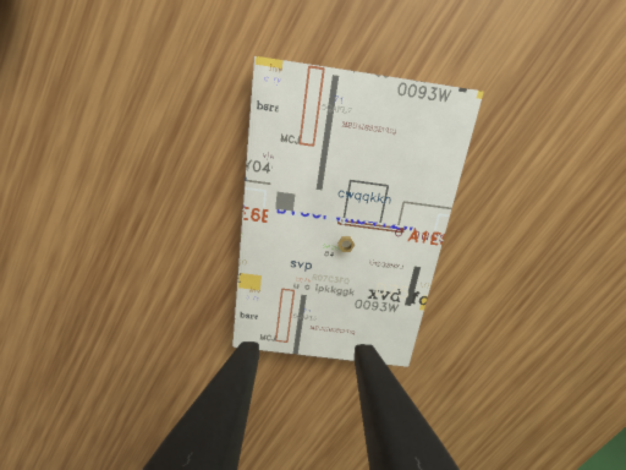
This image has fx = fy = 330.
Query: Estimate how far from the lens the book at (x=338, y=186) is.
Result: Approximately 0.21 meters
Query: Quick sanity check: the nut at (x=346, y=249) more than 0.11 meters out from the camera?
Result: Yep
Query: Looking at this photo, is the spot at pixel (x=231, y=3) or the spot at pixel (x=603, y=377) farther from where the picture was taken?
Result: The spot at pixel (x=603, y=377)
